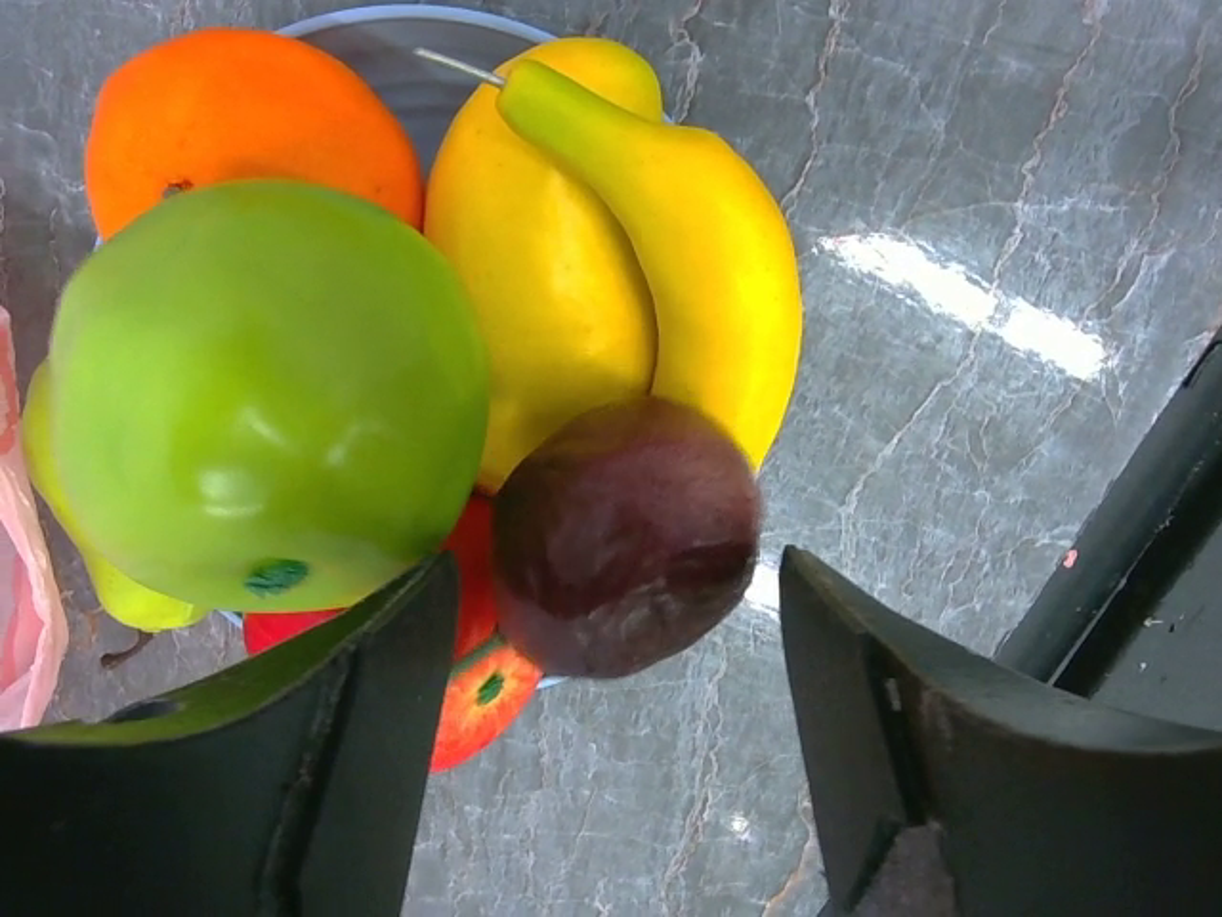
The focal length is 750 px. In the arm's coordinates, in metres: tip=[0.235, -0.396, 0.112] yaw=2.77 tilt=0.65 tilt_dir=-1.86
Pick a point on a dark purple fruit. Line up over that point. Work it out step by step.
Dark purple fruit: at (625, 524)
Spot straight below the gripper: (614, 555)
Error right in the picture ≈ 0.003 m
Error up in the picture ≈ 0.009 m
Picture right, in the arm's axes = (cos(yaw), sin(yaw)) = (cos(2.77), sin(2.77)) = (-0.932, 0.363)
Picture up, in the arm's axes = (-sin(yaw), cos(yaw)) = (-0.363, -0.932)
Move = error right × picture right + error up × picture up = 0.003 × (-0.932, 0.363) + 0.009 × (-0.363, -0.932) = (-0.006, -0.007) m
Goal = tip + move = (0.235, -0.396) + (-0.006, -0.007) = (0.229, -0.403) m
Distance to move = √((-0.006)² + (-0.007)²) = 0.009 m
Lined up before the move (within 0.02 m)? 0.009 < 0.02, so yes
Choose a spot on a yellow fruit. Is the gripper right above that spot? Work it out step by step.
Yellow fruit: at (541, 253)
Spot straight below the gripper: (614, 555)
Error right in the picture ≈ -0.018 m
Error up in the picture ≈ 0.060 m
Picture right, in the arm's axes = (cos(yaw), sin(yaw)) = (cos(2.77), sin(2.77)) = (-0.932, 0.363)
Picture up, in the arm's axes = (-sin(yaw), cos(yaw)) = (-0.363, -0.932)
Move = error right × picture right + error up × picture up = -0.018 × (-0.932, 0.363) + 0.060 × (-0.363, -0.932) = (-0.005, -0.062) m
Goal = tip + move = (0.235, -0.396) + (-0.005, -0.062) = (0.230, -0.458) m
Distance to move = √((-0.005)² + (-0.062)²) = 0.062 m
Lined up (within 0.02 m)? 0.062 ≥ 0.02, so no
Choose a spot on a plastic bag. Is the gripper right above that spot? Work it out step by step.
Plastic bag: at (31, 610)
Spot straight below the gripper: (614, 555)
Error right in the picture ≈ -0.135 m
Error up in the picture ≈ -0.019 m
Picture right, in the arm's axes = (cos(yaw), sin(yaw)) = (cos(2.77), sin(2.77)) = (-0.932, 0.363)
Picture up, in the arm's axes = (-sin(yaw), cos(yaw)) = (-0.363, -0.932)
Move = error right × picture right + error up × picture up = -0.135 × (-0.932, 0.363) + (-0.019) × (-0.363, -0.932) = (0.133, -0.031) m
Goal = tip + move = (0.235, -0.396) + (0.133, -0.031) = (0.368, -0.427) m
Distance to move = √(0.133² + (-0.031)²) = 0.137 m
Lined up (within 0.02 m)? 0.137 ≥ 0.02, so no
